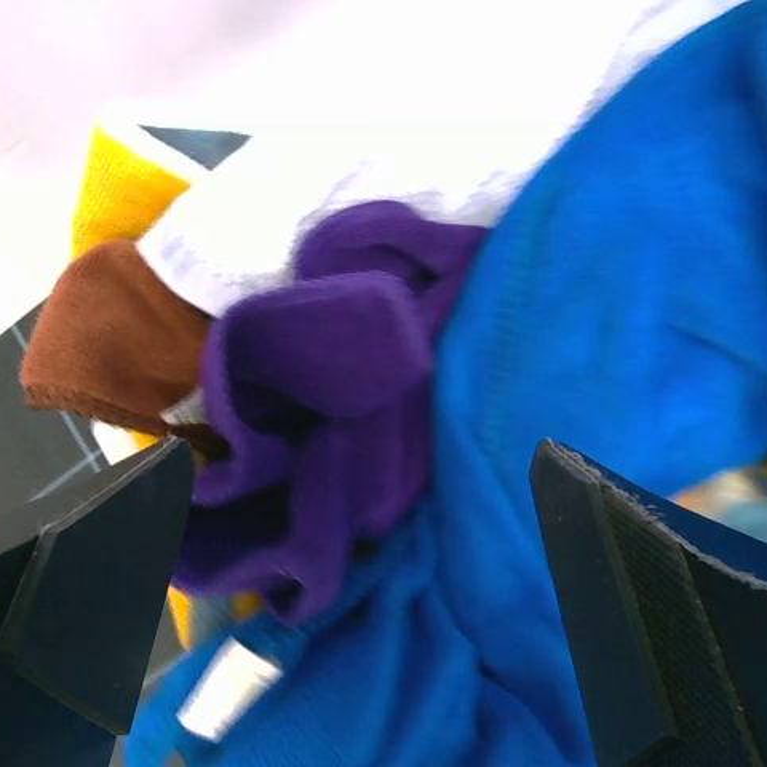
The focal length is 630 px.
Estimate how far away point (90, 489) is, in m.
0.105
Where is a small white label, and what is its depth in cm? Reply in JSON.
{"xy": [235, 679], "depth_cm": 16.3}
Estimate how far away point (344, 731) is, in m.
0.167
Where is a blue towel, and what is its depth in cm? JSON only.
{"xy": [662, 291], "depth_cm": 19.6}
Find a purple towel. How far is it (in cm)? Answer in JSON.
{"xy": [317, 366], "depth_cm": 17.3}
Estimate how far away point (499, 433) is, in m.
0.208
